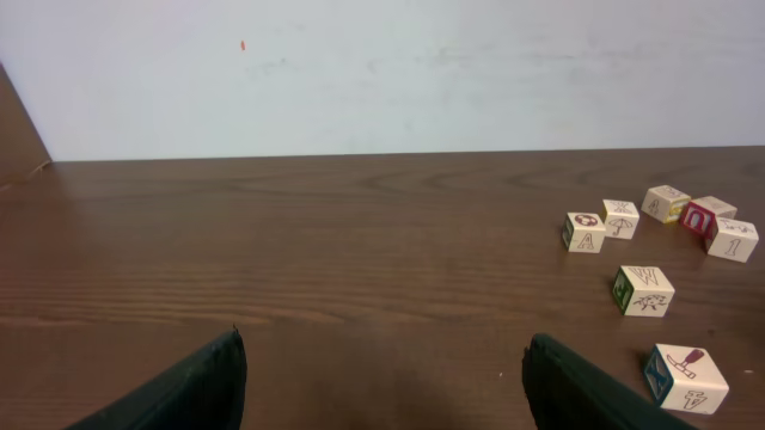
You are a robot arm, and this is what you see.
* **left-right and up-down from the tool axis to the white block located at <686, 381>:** 0.184 metres right and 0.121 metres down
